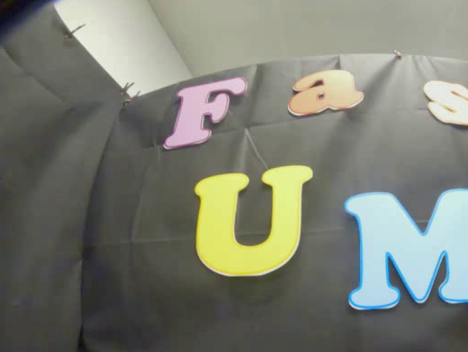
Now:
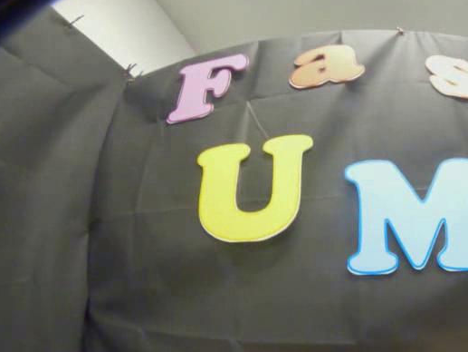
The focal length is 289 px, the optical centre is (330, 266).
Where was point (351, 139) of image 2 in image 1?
[351, 170]
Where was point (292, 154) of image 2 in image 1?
[292, 186]
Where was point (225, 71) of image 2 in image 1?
[223, 95]
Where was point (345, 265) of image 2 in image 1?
[346, 300]
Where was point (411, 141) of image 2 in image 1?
[410, 171]
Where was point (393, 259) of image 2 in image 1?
[395, 294]
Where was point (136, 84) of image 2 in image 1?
[133, 105]
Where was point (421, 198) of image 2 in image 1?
[422, 230]
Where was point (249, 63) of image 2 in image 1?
[247, 88]
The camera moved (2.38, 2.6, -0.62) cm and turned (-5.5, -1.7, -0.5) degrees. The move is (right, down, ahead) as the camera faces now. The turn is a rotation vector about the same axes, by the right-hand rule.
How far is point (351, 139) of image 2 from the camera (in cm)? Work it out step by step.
Match in image 1: (351, 170)
Lens distortion: too large to triangulate
Estimated depth ≈ 68.1 cm
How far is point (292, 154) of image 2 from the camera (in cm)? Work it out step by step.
Match in image 1: (292, 186)
Lens distortion: too large to triangulate
Estimated depth ≈ 70.1 cm
